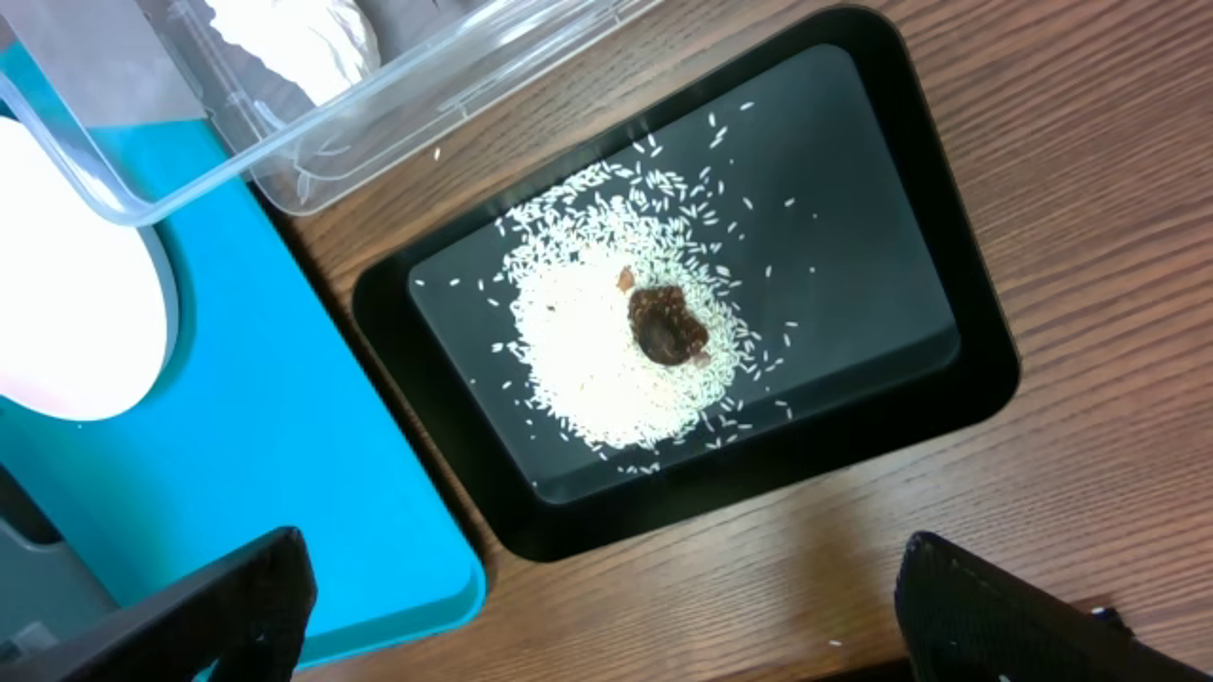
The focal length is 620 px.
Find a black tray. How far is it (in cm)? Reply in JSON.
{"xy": [899, 370], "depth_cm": 30.7}
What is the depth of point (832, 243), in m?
0.291
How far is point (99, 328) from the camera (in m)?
0.382
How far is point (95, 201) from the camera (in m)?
0.235
